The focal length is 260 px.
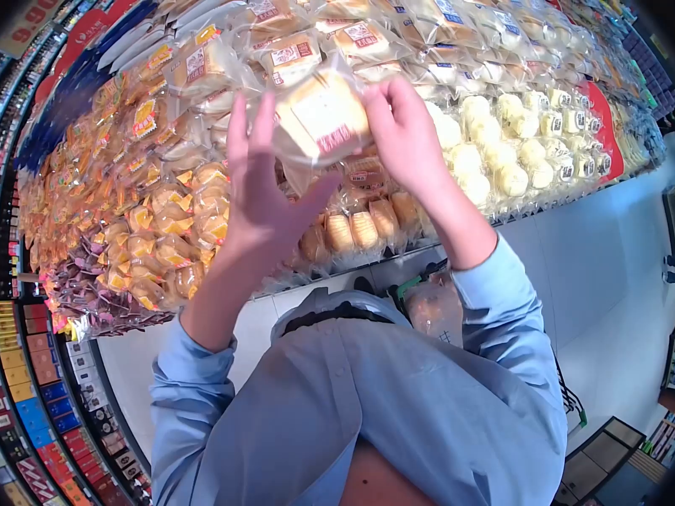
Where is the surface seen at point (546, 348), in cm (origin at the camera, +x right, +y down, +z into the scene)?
(26.4, 11.5, 23.0)

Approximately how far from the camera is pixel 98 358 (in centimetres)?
185.9

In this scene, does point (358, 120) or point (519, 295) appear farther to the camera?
point (519, 295)

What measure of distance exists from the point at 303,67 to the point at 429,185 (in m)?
0.252

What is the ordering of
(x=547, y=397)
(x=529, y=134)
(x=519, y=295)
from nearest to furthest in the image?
(x=547, y=397), (x=519, y=295), (x=529, y=134)

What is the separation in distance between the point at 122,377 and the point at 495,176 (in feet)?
10.077

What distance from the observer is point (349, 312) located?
0.438 m

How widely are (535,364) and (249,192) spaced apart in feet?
1.185

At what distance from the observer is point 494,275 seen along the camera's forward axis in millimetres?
270

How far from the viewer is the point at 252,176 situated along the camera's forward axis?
209mm

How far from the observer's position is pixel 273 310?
4.917ft

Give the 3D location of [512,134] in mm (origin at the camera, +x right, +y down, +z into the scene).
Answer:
(380, -260, 426)

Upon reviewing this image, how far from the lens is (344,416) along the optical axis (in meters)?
0.224

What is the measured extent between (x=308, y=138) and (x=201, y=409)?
333mm

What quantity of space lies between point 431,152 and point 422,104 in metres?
0.050

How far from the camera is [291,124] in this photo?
0.716 feet

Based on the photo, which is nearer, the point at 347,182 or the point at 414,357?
the point at 414,357

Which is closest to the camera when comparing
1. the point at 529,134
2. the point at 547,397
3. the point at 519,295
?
the point at 547,397

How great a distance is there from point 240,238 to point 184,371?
0.627 feet

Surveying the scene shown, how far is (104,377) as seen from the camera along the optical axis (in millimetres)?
1851

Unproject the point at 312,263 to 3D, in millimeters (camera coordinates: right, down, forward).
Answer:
(-43, 18, 454)

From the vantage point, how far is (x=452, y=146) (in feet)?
1.390
